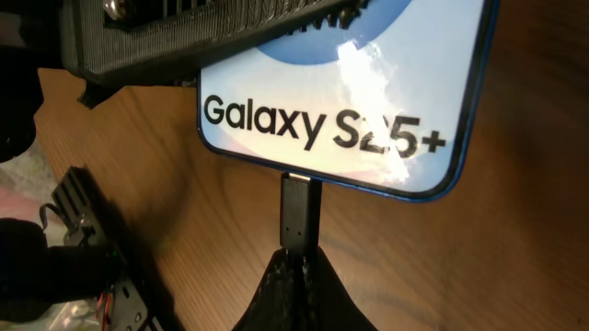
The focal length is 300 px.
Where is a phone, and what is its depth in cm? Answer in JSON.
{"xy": [340, 106], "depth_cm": 6.8}
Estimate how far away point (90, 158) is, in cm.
49.2
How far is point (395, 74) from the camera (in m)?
0.062
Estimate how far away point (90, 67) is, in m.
0.079
